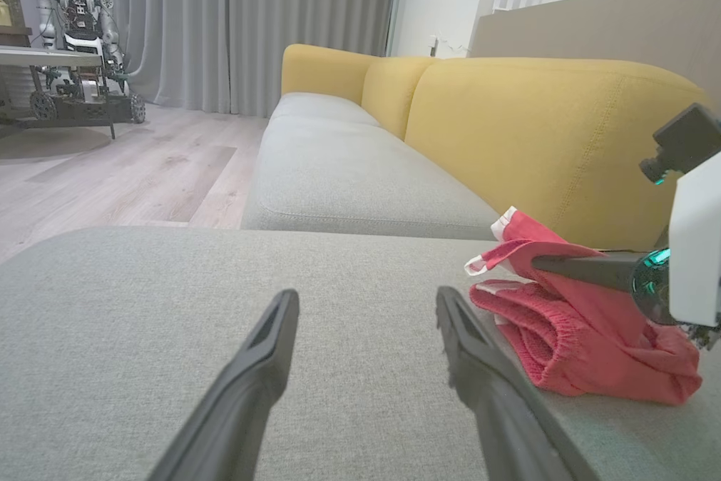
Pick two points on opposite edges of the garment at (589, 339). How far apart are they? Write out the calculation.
Real size ≈ 17.4 cm
Edge pixels: (496, 247), (650, 400)
Apparent size = √((650 - 496)² + (400 - 247)²) = 217 px
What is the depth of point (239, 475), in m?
0.062
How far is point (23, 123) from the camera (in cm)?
195.6
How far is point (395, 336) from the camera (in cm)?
30.2
